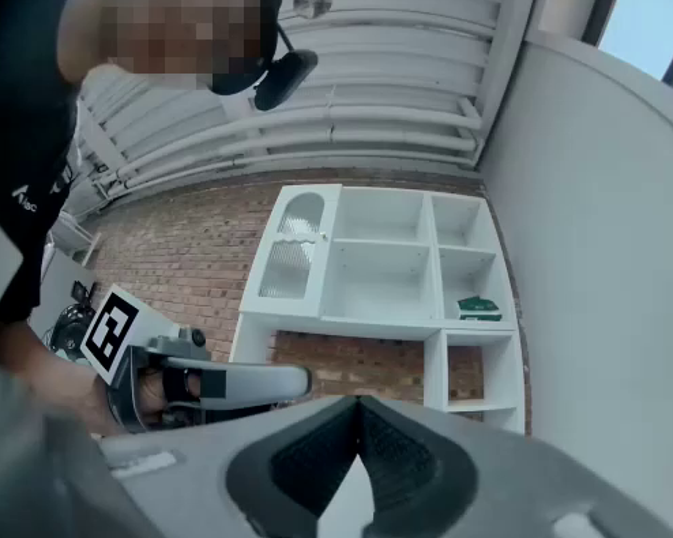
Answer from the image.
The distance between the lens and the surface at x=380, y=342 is 92.8 cm.
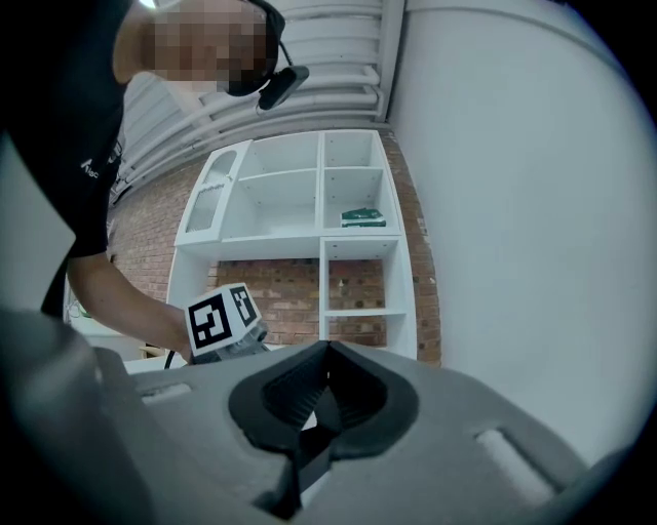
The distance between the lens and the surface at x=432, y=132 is 66.3 cm.
